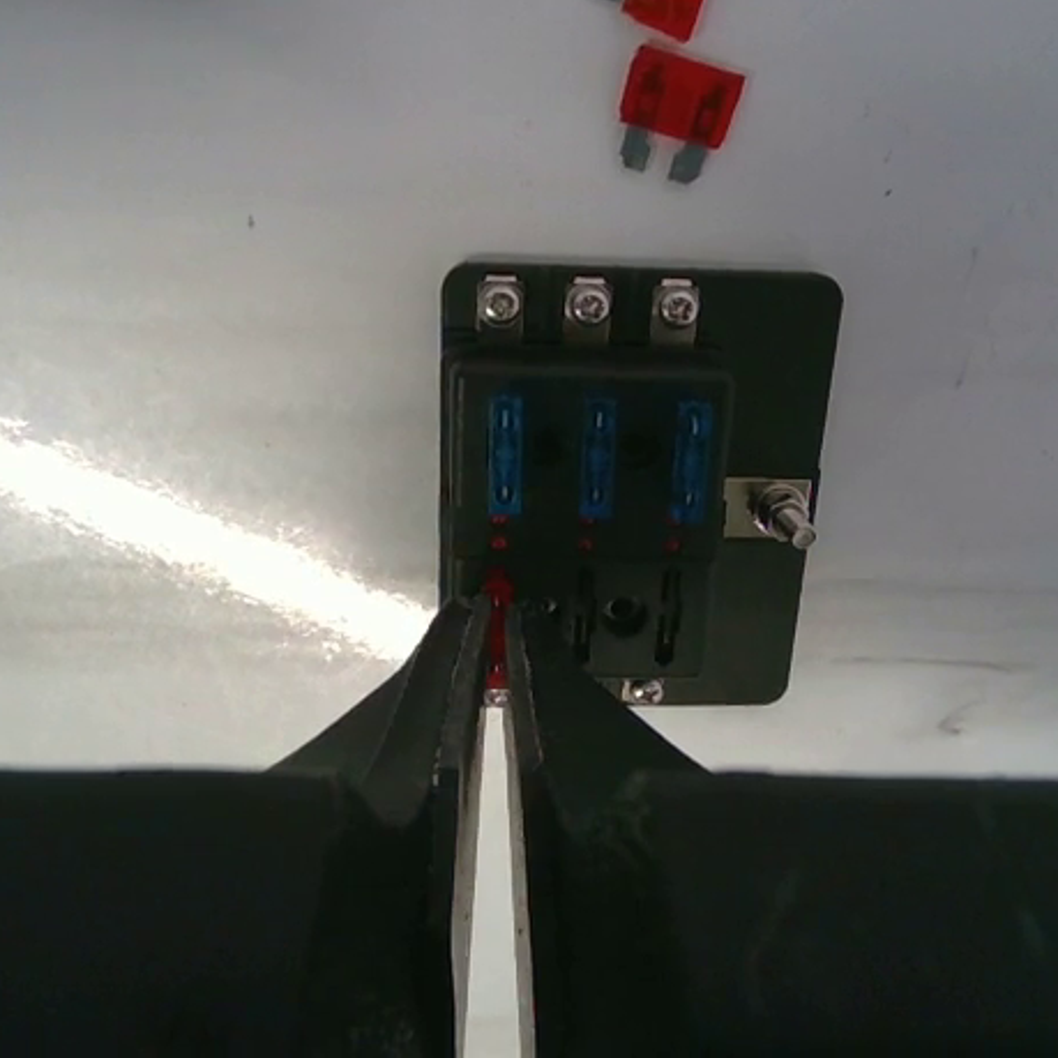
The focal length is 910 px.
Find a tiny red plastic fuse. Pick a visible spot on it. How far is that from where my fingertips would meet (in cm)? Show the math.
Where the fingertips would meet: pixel (476, 620), depth ≈ 14.9 cm
Tiny red plastic fuse: pixel (676, 95), depth ≈ 14.9 cm
Forward = object depth - fingertip depth = 14.9 - 14.9 = 0.0 cm
Right of the fingertips ≈ 3.3 cm
Down from the fingertips ≈ -8.7 cm
Distance = √(forward² + right² + down²) = √(0.0² + 3.3² + (-8.7)²) = 9.3 cm
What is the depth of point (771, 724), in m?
0.19
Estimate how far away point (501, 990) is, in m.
0.21
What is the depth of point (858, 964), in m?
0.03
